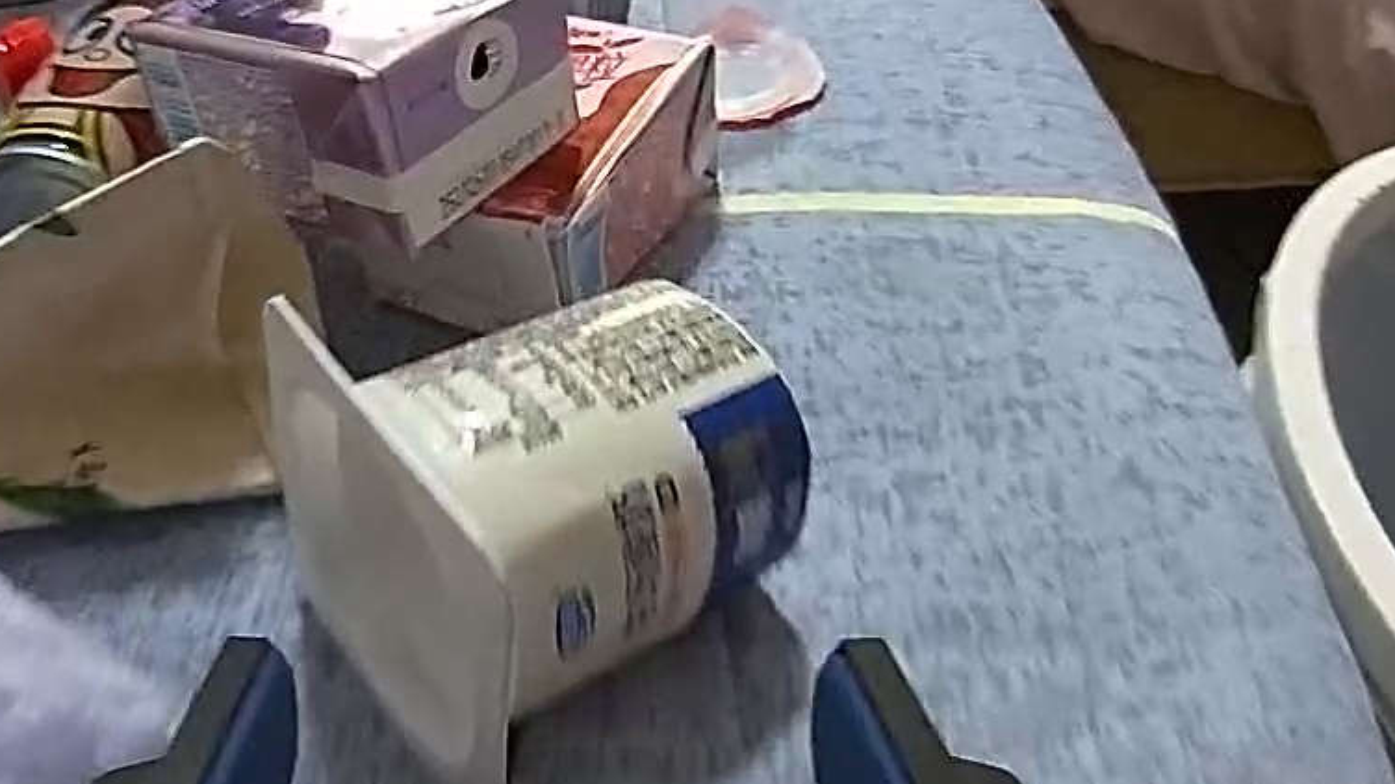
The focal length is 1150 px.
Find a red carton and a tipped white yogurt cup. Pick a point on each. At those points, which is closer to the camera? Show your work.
Red carton: pixel (609, 177), depth ≈ 21.1 cm
Tipped white yogurt cup: pixel (553, 492), depth ≈ 13.8 cm
Compare the depths: 13.8 < 21.1
Closer to the camera: tipped white yogurt cup
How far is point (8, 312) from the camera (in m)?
0.184
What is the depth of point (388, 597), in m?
0.145
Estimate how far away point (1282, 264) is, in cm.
22.1
